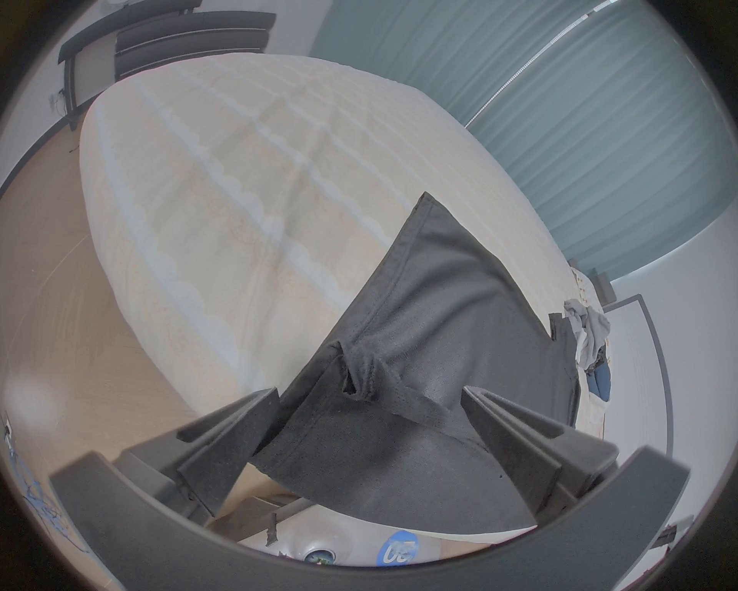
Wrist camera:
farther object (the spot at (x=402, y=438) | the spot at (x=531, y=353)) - the spot at (x=531, y=353)
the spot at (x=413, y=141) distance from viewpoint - 0.32 m
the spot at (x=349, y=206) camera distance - 0.18 m
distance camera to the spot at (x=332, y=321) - 0.13 m
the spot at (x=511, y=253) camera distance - 0.34 m
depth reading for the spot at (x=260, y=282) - 0.12 m
